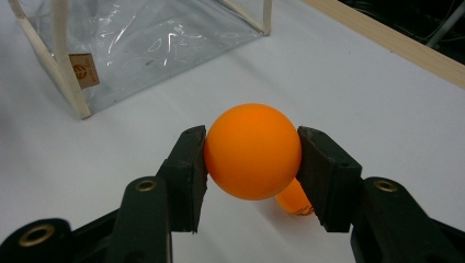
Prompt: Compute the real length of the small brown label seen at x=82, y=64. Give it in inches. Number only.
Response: 1.1

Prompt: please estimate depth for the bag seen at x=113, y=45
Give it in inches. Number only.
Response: 11.5

